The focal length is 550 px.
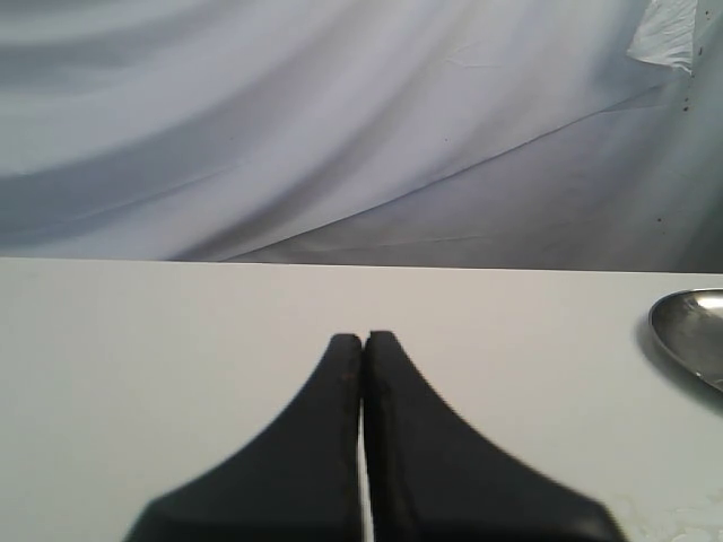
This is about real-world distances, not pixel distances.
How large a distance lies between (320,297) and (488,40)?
389 mm

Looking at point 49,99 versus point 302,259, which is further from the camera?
point 302,259

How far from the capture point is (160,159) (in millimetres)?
705

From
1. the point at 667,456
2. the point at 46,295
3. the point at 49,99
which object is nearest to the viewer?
the point at 667,456

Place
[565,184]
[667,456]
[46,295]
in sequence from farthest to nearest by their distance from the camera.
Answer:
[565,184] > [46,295] > [667,456]

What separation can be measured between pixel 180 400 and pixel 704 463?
31.5 cm

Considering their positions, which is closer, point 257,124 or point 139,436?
point 139,436

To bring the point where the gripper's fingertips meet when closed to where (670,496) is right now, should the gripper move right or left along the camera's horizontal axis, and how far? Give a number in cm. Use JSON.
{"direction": "right", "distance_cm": 16.0}

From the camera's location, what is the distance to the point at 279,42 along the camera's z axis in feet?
2.121

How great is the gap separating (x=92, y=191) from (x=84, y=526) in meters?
0.514

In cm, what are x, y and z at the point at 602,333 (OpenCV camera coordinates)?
(18.8, 6.8, 43.2)

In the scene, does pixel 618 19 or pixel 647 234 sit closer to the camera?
pixel 618 19

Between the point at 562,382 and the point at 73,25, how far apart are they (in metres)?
0.608

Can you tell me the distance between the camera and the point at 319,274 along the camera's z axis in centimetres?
52.3

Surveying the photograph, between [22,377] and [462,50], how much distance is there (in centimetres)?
55.8

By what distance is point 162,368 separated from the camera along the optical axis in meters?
0.398

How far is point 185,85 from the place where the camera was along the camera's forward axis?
662mm

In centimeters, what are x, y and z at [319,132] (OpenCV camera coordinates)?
(-5.1, -14.4, 70.6)

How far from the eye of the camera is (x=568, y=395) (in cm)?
36.5

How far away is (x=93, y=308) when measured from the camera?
0.468 meters

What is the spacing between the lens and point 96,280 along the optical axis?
509mm

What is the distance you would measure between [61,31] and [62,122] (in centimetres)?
10.4

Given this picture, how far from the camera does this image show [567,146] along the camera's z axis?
0.740m

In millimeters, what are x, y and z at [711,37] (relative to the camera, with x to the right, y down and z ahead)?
(426, -252, 679)

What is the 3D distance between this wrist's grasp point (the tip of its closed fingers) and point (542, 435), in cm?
25.1

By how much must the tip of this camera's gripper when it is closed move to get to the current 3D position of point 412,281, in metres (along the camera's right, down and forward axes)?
(0.047, 0.001, 0.390)

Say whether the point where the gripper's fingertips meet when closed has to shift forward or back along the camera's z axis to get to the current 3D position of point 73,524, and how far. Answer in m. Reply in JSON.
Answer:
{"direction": "forward", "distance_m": 0.167}
